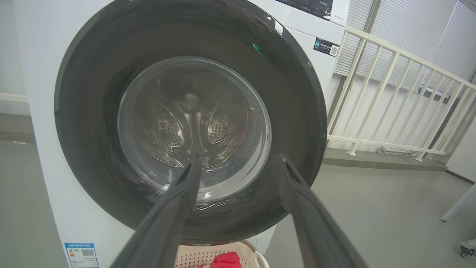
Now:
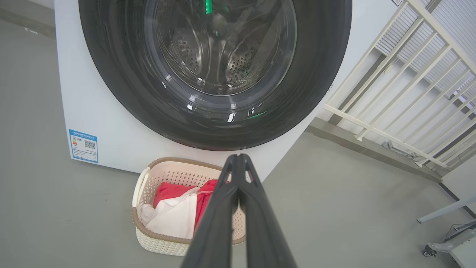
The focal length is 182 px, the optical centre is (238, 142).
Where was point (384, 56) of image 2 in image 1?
[345, 77]
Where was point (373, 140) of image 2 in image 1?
[366, 150]
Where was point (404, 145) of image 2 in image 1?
[396, 146]
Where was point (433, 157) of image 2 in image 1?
[428, 148]
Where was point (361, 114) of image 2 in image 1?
[345, 131]
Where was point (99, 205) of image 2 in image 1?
out of view
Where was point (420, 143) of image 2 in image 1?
[410, 139]
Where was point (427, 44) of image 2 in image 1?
[378, 56]
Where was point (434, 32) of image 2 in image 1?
[380, 46]
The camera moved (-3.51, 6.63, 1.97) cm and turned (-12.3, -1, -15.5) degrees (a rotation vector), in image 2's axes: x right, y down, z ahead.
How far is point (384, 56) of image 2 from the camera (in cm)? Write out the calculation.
In image 1: (345, 77)
Lens distortion: too large to triangulate
Depth: about 126.4 cm
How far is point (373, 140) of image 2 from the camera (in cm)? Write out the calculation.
In image 1: (366, 150)
Lens distortion: small
Without the rotation = (366, 150) rotated by (12.3, 1, 15.5) degrees = (368, 146)
Disparity in y = 146 - 140 = 6 px, too small to triangulate
Depth: about 172.5 cm
